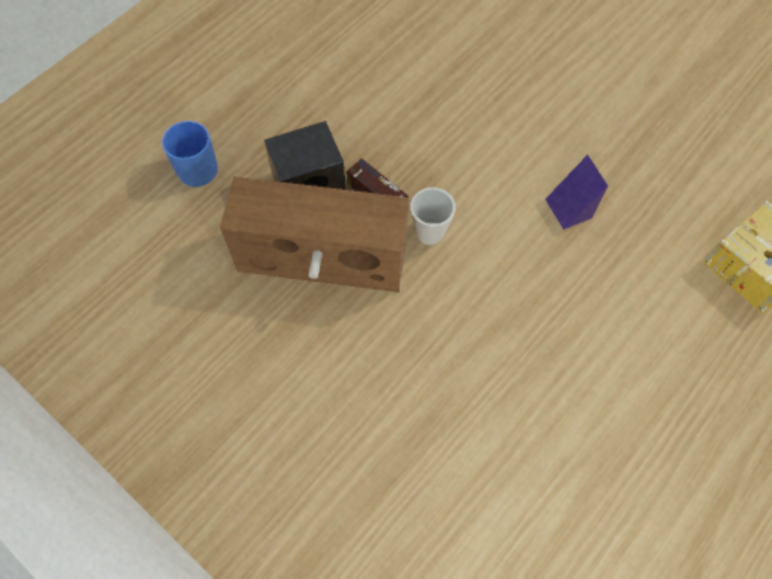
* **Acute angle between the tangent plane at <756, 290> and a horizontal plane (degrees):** 90
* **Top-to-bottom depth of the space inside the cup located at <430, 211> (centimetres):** 5.1
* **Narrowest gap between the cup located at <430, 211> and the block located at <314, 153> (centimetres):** 8.0
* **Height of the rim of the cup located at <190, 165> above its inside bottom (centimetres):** 4.9
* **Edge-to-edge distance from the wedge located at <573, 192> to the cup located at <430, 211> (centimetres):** 11.8
